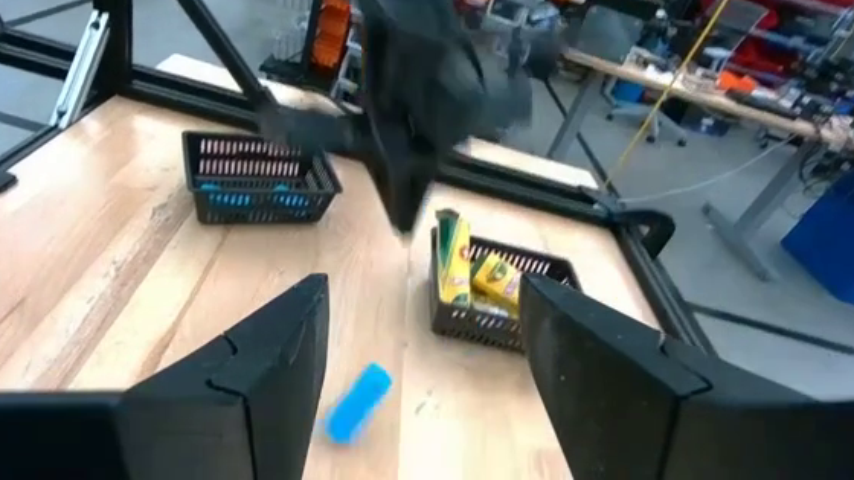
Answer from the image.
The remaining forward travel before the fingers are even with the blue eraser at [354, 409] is 19 cm.
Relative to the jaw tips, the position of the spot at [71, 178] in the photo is higher.
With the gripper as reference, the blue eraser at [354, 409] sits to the left.
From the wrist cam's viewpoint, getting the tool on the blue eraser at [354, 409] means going down.
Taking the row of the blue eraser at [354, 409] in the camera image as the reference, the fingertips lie above it.
